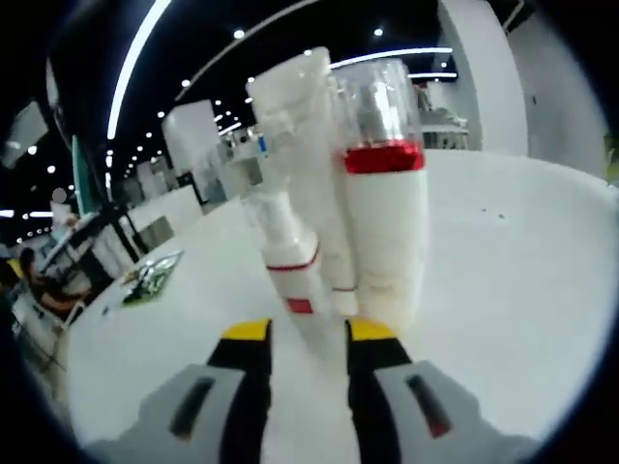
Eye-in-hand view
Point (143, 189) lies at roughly 3.832 meters from the camera.
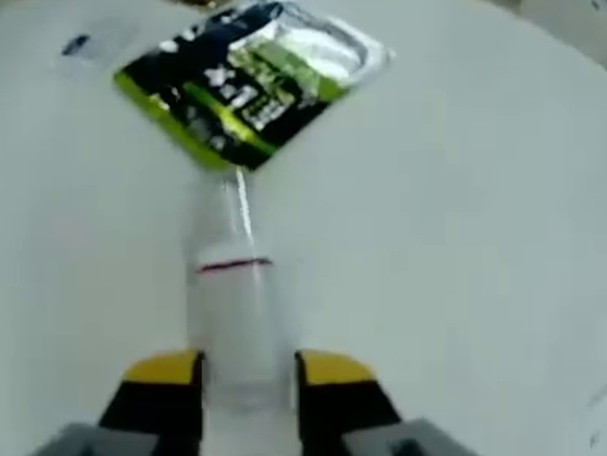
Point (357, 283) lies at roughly 0.149 meters from the camera.
